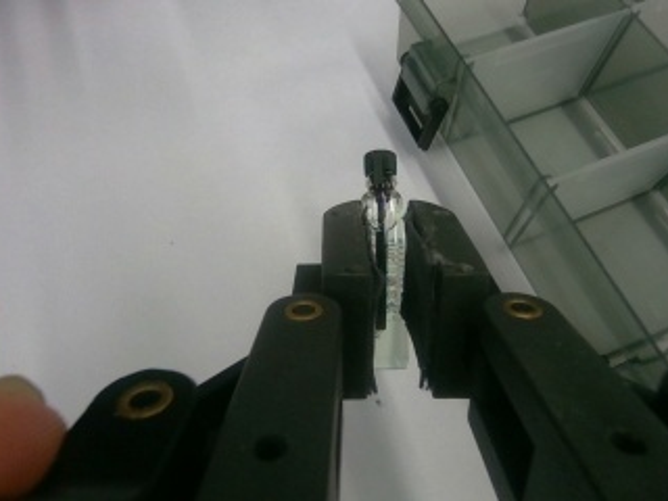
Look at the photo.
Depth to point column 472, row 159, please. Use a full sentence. Point column 472, row 159 has a depth from the camera of 15.5 cm.
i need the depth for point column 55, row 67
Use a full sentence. Point column 55, row 67 lies at roughly 20.5 cm from the camera.
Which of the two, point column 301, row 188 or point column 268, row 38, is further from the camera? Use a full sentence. Of point column 301, row 188 and point column 268, row 38, the one with the larger depth is point column 268, row 38.
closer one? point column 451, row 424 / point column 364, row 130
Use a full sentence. Looking at point column 451, row 424 and point column 364, row 130, what sits nearer the lens is point column 451, row 424.
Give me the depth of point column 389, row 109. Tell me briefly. Point column 389, row 109 is at a depth of 18.6 cm.
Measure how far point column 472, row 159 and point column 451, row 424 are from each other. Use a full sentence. Going straight from point column 472, row 159 to point column 451, row 424 covers 8.8 cm.
